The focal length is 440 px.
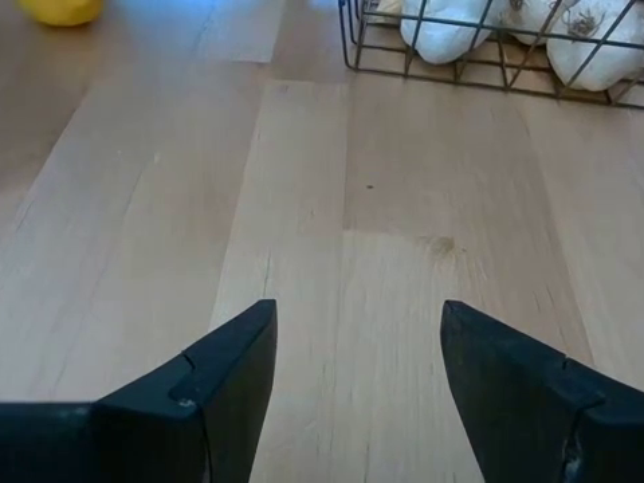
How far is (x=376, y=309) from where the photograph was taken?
6.50 inches

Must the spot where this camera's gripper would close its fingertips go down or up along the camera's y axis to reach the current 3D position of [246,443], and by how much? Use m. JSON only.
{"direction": "down", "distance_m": 0.018}

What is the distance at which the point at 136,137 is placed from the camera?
0.21 metres

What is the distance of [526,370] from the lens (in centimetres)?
6.9

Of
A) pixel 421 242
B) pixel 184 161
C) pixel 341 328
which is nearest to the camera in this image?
pixel 341 328

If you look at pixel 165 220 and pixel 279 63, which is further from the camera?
pixel 279 63

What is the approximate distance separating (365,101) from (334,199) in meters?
0.07

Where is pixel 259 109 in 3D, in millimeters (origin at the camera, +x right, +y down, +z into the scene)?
(-33, -69, 227)

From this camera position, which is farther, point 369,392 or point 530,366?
point 369,392

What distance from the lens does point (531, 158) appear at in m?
0.21

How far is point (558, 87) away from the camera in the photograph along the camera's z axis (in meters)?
0.25

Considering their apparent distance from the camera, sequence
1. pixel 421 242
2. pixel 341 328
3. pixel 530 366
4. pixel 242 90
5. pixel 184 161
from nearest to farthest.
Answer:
1. pixel 530 366
2. pixel 341 328
3. pixel 421 242
4. pixel 184 161
5. pixel 242 90

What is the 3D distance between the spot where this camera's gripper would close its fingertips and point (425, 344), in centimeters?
5.9

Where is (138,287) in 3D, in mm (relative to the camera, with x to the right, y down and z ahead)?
(-70, 18, 166)

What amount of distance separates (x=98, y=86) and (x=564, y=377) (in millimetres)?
251

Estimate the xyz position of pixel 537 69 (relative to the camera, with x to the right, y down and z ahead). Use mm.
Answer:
(127, -101, 255)

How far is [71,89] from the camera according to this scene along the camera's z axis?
0.756 feet

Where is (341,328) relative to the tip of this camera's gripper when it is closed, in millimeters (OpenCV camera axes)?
(-2, 12, 51)

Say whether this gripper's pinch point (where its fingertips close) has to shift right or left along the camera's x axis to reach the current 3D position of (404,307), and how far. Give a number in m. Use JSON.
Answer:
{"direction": "right", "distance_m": 0.022}

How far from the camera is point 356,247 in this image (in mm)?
180

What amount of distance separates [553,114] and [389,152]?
0.10 meters

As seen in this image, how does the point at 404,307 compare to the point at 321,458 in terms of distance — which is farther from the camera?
the point at 404,307

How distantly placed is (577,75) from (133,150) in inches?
9.22

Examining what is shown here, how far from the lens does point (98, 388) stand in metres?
0.14

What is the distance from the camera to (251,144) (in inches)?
8.34

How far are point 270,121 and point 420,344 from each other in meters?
0.13

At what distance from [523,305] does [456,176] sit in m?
0.07
